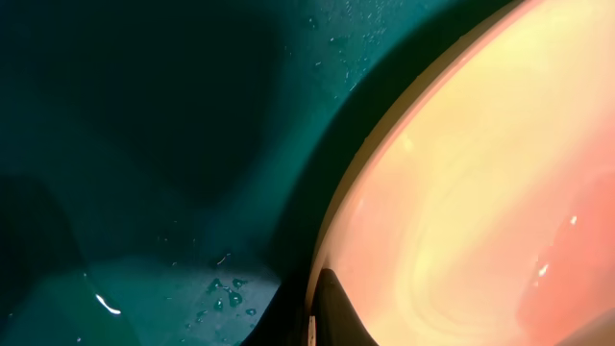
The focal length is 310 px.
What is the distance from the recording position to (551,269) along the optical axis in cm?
12.2

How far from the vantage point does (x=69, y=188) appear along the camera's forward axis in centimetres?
7.0

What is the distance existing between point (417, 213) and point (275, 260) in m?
0.046

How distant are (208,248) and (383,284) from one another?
2.26 inches

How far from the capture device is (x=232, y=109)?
2.75 inches

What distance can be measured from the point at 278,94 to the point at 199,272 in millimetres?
53

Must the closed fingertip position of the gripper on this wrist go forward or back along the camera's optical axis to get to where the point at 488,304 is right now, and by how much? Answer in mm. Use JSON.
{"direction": "forward", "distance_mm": 26}

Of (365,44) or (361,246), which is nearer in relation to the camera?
(365,44)

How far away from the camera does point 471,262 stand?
110 millimetres

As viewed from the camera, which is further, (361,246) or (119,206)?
(361,246)

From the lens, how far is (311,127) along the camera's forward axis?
0.254 ft

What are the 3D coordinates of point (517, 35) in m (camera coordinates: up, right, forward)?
(0.036, 0.054, 0.080)

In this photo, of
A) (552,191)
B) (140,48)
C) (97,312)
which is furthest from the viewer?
(552,191)

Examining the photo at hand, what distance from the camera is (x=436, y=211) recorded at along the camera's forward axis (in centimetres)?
9.9

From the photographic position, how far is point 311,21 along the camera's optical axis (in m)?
0.066

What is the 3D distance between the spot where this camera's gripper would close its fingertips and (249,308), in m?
0.019

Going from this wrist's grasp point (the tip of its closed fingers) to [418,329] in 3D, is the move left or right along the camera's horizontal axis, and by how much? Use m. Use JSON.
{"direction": "right", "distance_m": 0.043}

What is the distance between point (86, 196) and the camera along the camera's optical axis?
2.80 inches

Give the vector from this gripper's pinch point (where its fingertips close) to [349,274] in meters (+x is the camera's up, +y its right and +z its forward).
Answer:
(0.002, 0.014, 0.002)

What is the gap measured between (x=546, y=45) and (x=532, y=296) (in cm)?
9.8

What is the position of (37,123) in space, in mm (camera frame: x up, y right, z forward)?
(10, -55, 63)

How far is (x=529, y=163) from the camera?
0.328ft

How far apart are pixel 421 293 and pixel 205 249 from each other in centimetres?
7.5

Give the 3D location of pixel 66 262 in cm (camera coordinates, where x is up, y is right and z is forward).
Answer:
(-2.2, -6.0, 7.6)

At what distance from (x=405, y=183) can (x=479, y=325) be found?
0.260 feet

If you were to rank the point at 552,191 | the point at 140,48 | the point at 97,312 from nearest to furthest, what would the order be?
the point at 140,48
the point at 97,312
the point at 552,191

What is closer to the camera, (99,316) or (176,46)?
(176,46)
